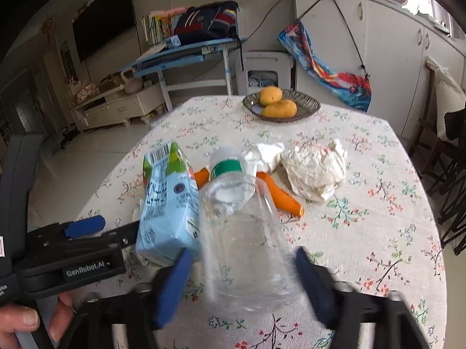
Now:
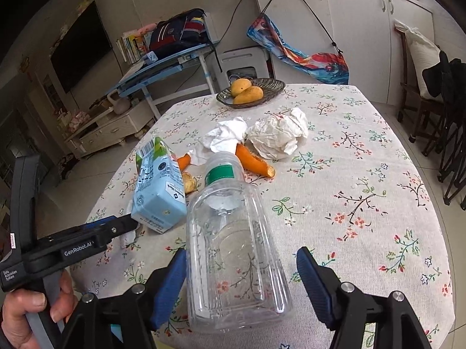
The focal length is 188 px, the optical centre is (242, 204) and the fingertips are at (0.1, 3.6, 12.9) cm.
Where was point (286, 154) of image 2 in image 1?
[322, 199]
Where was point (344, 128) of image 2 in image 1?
[379, 173]
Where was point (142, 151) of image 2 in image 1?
[152, 156]
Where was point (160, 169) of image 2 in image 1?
[177, 192]
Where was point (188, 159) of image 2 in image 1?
[206, 175]
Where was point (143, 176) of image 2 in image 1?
[153, 195]
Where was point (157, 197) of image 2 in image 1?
[175, 239]
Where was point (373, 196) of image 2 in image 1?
[400, 262]
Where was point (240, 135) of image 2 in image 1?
[271, 158]
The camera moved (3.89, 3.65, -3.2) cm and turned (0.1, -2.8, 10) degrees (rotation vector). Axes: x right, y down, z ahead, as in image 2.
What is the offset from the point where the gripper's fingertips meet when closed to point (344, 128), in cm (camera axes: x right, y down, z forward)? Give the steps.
In image 1: (379, 173)
Lens distortion: too large to triangulate
Estimated depth: about 23.0 cm
Right of the camera: about 14.9 cm
Down from the camera: about -11.1 cm
From the fingertips = (right, down, depth) - fingertips = (14.9, -11.1, 23.0) - (0.1, 3.6, 12.9) = (14.8, -14.7, 10.1) cm
If I closed now, would that point be between the fingertips? no
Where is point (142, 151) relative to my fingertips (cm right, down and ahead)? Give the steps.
In image 1: (152, 156)
Lens distortion: too large to triangulate
Estimated depth: about 22.2 cm
Right of the camera: about -13.6 cm
Down from the camera: about -7.1 cm
From the fingertips = (right, down, depth) - fingertips = (-13.6, -7.1, 22.2) - (0.1, 3.6, 12.9) = (-13.7, -10.7, 9.3) cm
If I closed now, would that point be between the fingertips? no
